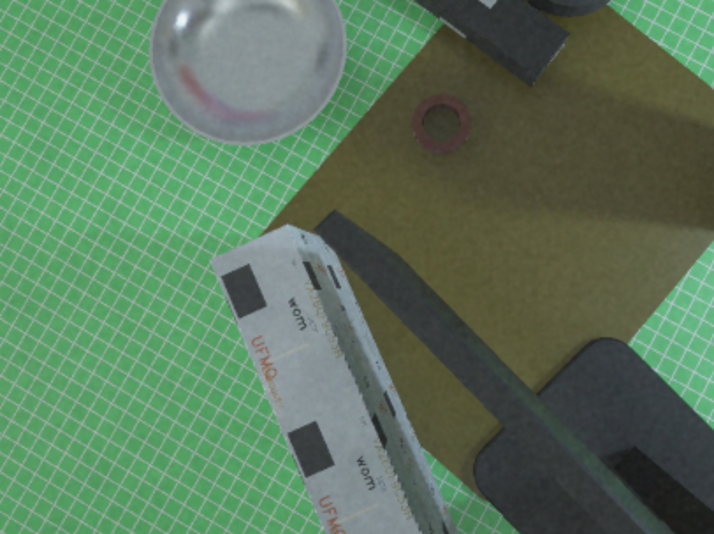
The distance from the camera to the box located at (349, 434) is 47.9 cm.
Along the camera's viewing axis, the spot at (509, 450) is 64.9 cm out.
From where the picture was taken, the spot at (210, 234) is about 68.9 cm away.
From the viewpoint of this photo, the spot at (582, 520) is 64.2 cm away.
